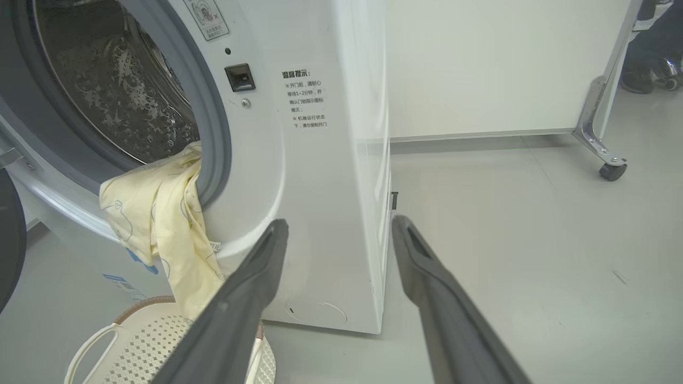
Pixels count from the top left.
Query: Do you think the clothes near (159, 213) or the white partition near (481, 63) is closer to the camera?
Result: The clothes, it seems.
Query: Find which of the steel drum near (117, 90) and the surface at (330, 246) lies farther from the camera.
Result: The steel drum near (117, 90) is more distant.
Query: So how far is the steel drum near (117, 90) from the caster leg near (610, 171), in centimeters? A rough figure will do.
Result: About 118 cm.
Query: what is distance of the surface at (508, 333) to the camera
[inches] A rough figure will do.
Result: Depth: 18 in.
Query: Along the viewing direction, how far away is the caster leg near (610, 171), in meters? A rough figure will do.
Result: It's about 0.67 m away.
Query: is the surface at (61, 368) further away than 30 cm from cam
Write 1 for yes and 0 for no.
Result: 1
